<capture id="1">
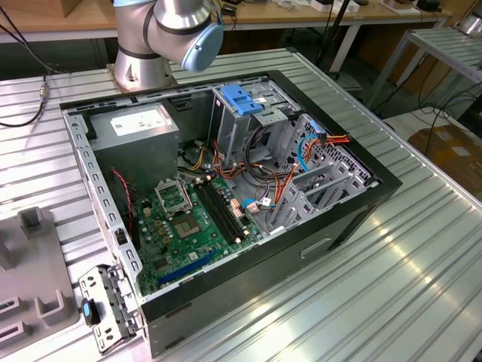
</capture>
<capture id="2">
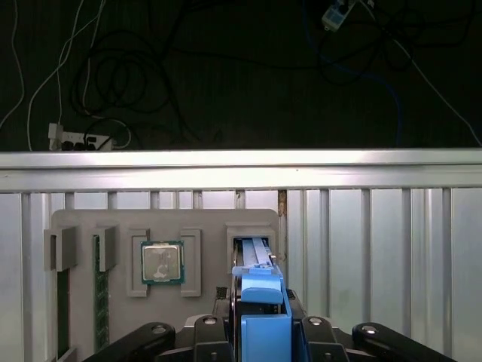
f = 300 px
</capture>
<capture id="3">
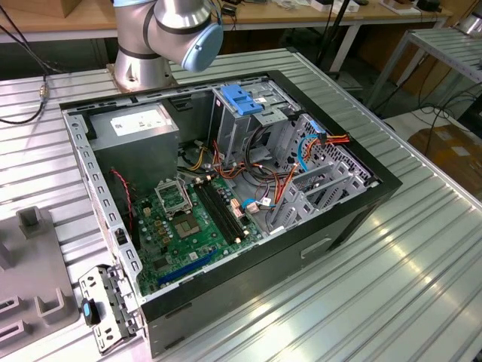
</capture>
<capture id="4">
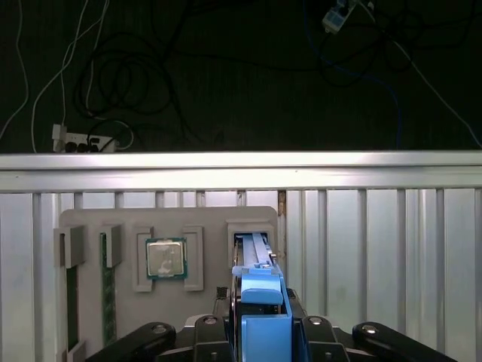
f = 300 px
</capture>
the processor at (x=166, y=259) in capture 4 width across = 36 mm
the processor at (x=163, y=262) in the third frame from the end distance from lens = 260 mm
